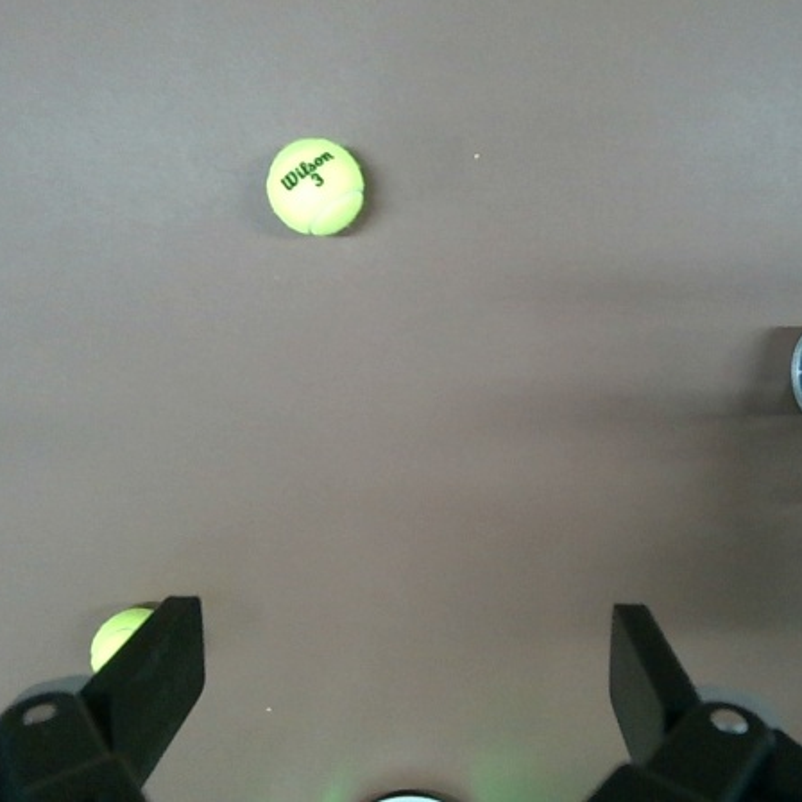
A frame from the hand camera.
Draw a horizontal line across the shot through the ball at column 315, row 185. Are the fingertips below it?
Yes.
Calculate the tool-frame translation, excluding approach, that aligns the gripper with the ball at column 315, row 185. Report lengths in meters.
Move 0.083m to the left and 0.168m up.
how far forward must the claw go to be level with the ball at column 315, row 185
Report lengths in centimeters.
Roughly 32.8cm ahead of the tips.
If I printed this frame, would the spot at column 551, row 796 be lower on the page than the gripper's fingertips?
Yes.
